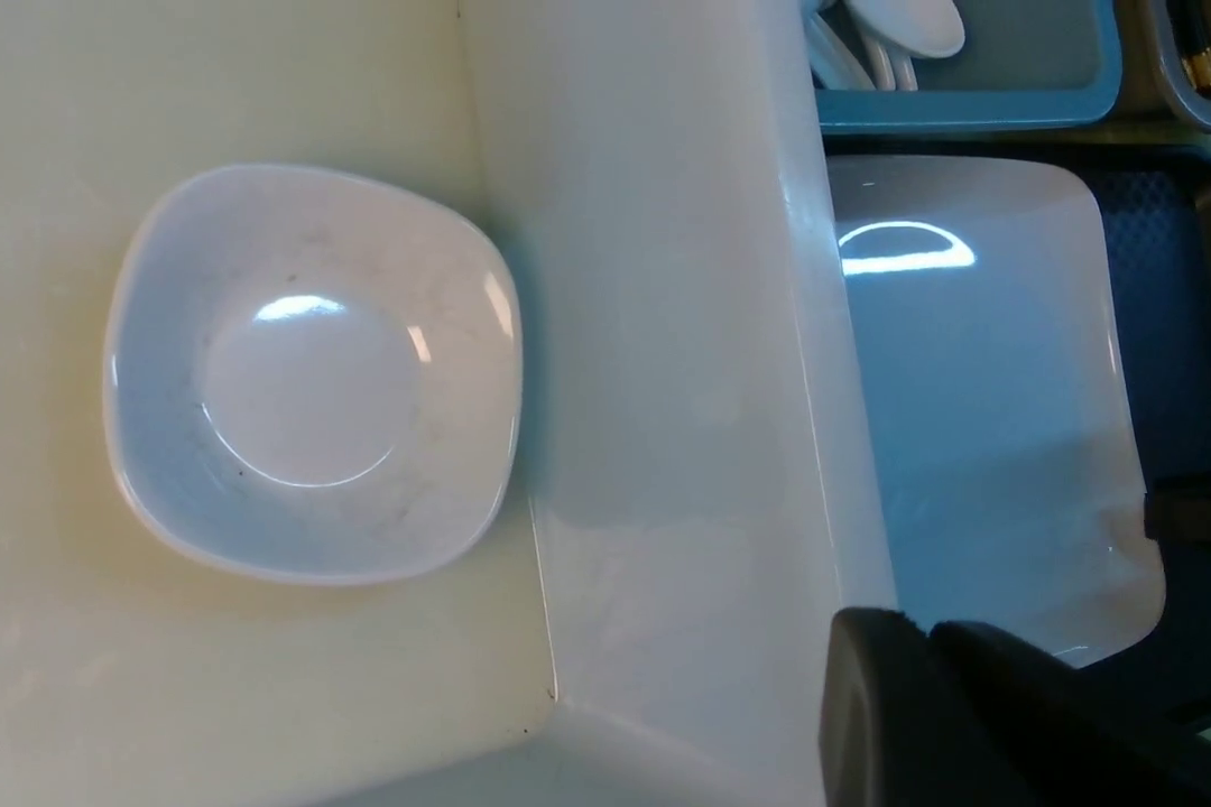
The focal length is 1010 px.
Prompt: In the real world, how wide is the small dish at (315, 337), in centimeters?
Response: It's about 12.7 centimeters across.

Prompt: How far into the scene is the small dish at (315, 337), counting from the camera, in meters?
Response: 0.332 meters, roughly.

